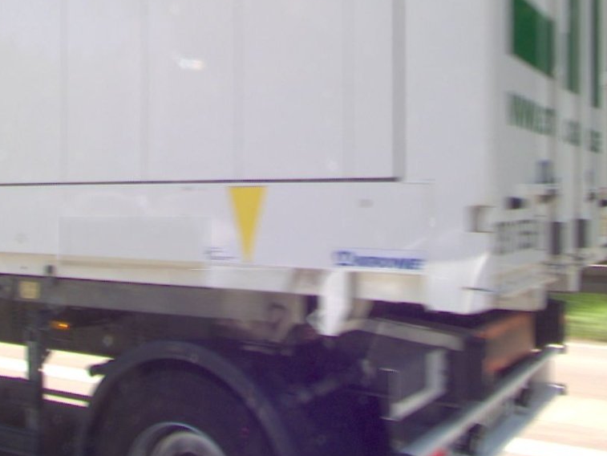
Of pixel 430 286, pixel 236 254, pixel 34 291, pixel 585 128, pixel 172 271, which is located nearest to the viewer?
pixel 585 128

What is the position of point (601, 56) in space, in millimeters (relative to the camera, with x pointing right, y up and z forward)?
(765, 423, 2046)

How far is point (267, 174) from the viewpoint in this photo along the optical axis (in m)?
2.54

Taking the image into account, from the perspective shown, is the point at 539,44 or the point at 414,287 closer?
the point at 539,44

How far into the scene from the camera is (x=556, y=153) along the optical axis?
6.92ft

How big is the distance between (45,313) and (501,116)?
257 cm

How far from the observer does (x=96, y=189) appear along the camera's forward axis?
2.88 m

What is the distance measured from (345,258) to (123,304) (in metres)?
0.95

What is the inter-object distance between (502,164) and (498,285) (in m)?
0.31

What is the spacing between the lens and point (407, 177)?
7.57 ft

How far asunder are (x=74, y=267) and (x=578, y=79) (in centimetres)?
194

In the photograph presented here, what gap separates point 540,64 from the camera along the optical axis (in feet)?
6.97

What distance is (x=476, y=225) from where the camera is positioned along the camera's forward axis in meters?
2.22

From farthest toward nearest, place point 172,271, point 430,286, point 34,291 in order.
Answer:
point 34,291
point 172,271
point 430,286

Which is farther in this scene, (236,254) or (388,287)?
(236,254)

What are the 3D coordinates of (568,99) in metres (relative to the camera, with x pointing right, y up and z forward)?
(0.68, 0.32, 2.06)

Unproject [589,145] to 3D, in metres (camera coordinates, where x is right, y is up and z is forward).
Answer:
(0.74, 0.20, 2.06)

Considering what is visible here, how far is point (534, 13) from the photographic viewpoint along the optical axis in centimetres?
214

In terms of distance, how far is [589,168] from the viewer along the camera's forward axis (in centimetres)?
207

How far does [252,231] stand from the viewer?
8.40ft

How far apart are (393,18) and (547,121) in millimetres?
539

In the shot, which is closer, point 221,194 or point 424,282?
point 424,282

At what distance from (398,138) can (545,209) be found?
0.46 meters
